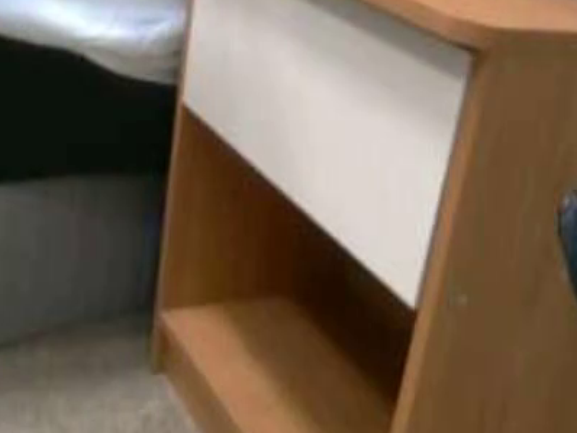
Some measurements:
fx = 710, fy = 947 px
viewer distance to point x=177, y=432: 31.1 in
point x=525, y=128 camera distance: 19.9 in
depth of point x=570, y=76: 20.3 in
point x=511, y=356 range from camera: 23.2 in
